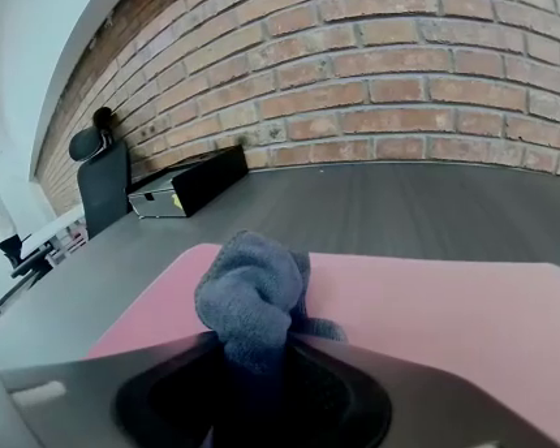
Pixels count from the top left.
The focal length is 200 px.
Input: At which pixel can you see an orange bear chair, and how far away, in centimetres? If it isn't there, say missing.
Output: missing
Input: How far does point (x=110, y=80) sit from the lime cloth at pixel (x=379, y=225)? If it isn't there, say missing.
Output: missing
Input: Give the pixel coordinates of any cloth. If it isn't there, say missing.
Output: (x=253, y=289)
